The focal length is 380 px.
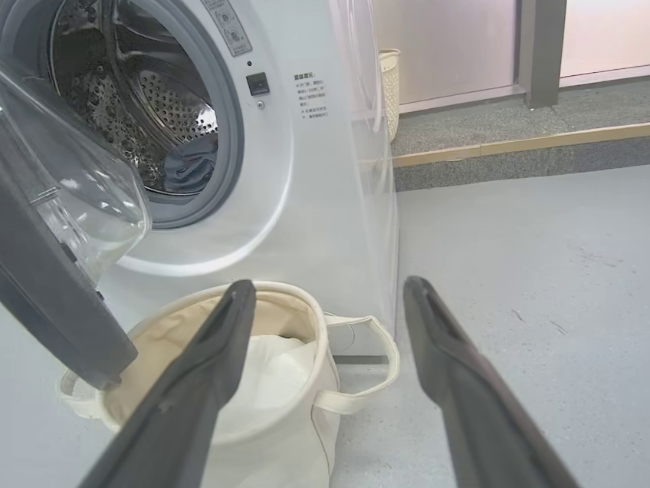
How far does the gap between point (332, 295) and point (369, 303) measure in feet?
0.19

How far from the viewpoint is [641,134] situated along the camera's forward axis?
94.8cm

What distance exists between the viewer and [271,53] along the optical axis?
40.1cm

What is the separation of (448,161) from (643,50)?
704mm

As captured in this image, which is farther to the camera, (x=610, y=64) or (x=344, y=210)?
(x=610, y=64)

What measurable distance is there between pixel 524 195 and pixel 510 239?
0.677 ft

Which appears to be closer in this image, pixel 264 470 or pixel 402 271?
pixel 264 470

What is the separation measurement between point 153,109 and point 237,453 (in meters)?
0.75

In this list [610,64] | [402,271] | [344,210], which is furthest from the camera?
[610,64]

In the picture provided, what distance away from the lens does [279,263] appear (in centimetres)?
56.0

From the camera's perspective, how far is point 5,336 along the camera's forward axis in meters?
1.03

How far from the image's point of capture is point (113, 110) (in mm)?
777

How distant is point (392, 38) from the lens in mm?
1219

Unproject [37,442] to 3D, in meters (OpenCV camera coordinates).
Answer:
(-0.539, 0.373, 0.702)

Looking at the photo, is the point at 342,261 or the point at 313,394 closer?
the point at 313,394

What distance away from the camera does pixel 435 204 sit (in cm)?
107.9

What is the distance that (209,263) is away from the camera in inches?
23.77

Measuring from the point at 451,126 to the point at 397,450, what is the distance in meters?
0.98

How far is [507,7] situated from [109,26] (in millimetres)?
1091

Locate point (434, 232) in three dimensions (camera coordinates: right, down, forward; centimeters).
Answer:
(28.3, -2.8, 97.3)

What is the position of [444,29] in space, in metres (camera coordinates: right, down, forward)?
(0.383, -0.685, 1.179)

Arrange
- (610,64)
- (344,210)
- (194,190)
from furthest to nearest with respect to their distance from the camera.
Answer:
(610,64)
(194,190)
(344,210)

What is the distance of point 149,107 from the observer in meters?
0.84
